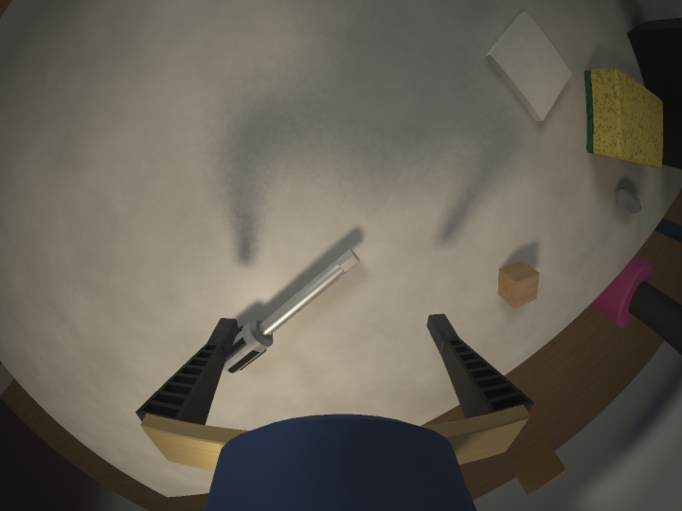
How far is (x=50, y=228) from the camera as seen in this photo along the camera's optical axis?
128 mm

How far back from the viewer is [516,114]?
0.461ft

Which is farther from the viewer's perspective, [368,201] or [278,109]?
[368,201]

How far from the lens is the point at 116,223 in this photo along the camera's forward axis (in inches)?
5.38

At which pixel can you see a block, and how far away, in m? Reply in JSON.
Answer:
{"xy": [518, 284], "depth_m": 0.161}

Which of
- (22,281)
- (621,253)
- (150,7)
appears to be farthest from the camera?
(621,253)

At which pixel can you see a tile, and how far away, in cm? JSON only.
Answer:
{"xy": [529, 65], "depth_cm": 12.3}

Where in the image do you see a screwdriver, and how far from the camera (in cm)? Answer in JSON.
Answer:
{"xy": [260, 331], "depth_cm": 15.8}

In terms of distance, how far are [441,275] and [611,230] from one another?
20.0cm

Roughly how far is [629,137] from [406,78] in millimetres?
178

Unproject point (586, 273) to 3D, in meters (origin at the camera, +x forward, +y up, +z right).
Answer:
(0.198, -0.017, 0.233)

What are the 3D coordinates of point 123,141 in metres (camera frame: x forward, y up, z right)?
(0.120, 0.065, -0.125)

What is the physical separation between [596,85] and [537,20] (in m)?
0.065

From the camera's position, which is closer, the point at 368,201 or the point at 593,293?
the point at 368,201

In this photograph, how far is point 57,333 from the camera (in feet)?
0.518

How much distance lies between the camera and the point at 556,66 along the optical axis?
12.3 centimetres

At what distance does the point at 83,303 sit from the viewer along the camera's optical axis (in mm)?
152

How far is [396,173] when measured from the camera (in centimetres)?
14.8

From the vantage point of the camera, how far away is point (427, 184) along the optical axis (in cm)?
15.2

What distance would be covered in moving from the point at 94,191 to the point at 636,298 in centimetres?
50.5

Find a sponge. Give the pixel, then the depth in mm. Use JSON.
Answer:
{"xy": [618, 120], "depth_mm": 114}
